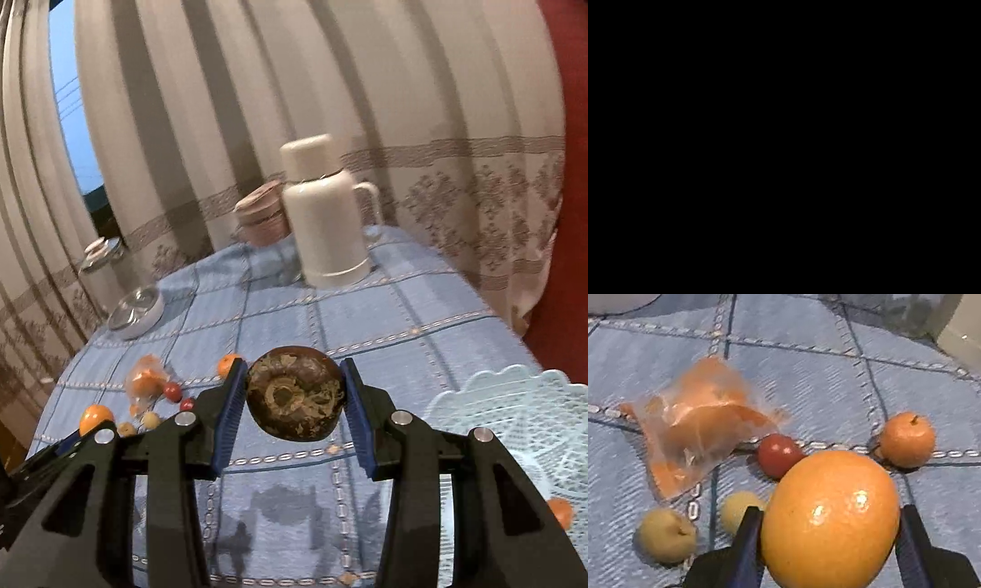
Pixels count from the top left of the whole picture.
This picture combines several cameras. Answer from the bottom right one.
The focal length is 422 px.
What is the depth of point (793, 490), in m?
0.110
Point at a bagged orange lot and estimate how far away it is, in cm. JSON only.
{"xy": [699, 420], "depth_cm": 23.2}
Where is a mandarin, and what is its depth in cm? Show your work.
Pixel: (908, 439)
Opposite edges: (895, 466), (920, 415)
Span in the image = sqrt((920 - 895)^2 + (466 - 415)^2) = 57 px
Real span ≈ 4.0 cm
Distance from the camera = focal length * real span / span in the image = 422 * 4.0 / 57 = 29.6 cm
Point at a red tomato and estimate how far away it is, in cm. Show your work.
Pixel: (779, 454)
Opposite edges: (758, 469), (792, 438)
Span in the image = sqrt((792 - 758)^2 + (469 - 438)^2) = 46 px
Real span ≈ 2.8 cm
Distance from the camera = focal length * real span / span in the image = 422 * 2.8 / 46 = 25.7 cm
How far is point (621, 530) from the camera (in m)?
0.197
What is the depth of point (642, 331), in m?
0.352
